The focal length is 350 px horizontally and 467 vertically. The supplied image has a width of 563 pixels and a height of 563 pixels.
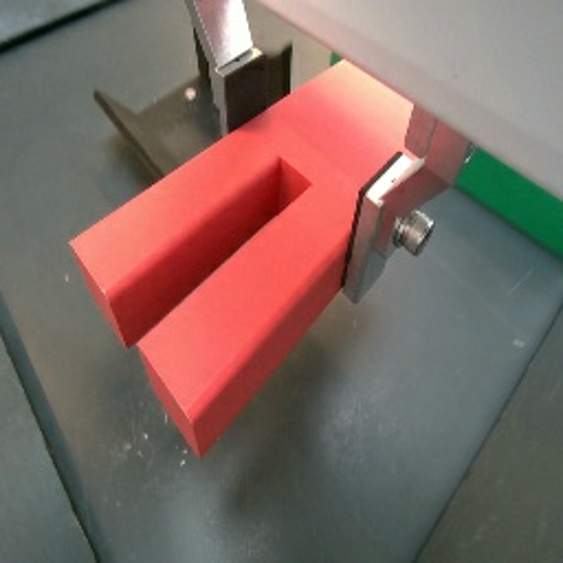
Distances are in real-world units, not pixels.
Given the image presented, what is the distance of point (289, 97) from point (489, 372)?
6.89 inches

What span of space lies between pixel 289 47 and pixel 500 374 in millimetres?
212

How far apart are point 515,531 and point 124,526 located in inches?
7.32

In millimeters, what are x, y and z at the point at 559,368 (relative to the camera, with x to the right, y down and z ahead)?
(163, 36, 196)

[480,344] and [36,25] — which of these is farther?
[36,25]

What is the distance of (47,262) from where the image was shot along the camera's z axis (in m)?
0.247

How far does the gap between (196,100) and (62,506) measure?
261 millimetres

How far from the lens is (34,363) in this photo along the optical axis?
0.701 ft

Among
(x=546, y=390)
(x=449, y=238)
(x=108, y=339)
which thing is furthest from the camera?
(x=449, y=238)

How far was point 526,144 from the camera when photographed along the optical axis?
0.177 ft

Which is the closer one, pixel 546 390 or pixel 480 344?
pixel 546 390

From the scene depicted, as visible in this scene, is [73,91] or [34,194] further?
[73,91]

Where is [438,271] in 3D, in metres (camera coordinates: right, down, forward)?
(0.118, -0.007, 0.247)

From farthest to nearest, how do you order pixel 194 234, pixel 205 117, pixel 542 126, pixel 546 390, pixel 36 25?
pixel 36 25 → pixel 205 117 → pixel 546 390 → pixel 194 234 → pixel 542 126

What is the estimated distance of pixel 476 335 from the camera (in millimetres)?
226

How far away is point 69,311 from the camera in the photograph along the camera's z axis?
0.754 ft

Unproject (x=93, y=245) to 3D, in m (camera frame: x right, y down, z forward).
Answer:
(-0.061, -0.010, 0.115)

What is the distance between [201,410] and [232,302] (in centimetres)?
2.7

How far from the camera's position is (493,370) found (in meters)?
0.215

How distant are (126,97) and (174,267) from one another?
26.8 cm

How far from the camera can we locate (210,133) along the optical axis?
0.299 m

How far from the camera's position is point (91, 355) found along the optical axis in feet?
0.710

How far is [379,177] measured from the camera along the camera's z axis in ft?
0.362
